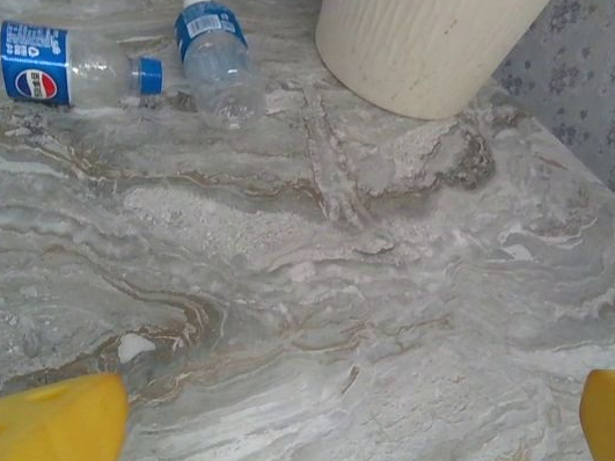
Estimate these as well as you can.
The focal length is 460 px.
Query: Would shifting the blue wrap-around label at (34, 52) to the right be the way to align it with the stationary gripper? Return a boolean.
Result: true
Query: Is the white-capped bottle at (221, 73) more than 16 cm from the gripper's fingertips in a straight line? Return a boolean.
Result: true
